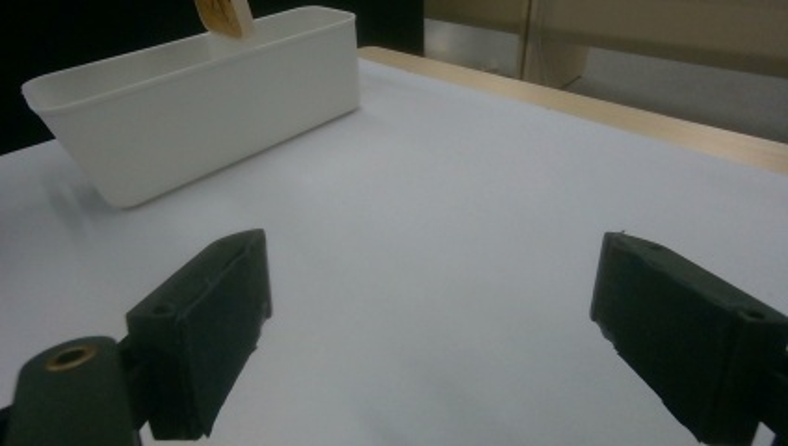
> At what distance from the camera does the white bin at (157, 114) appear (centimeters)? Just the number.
31
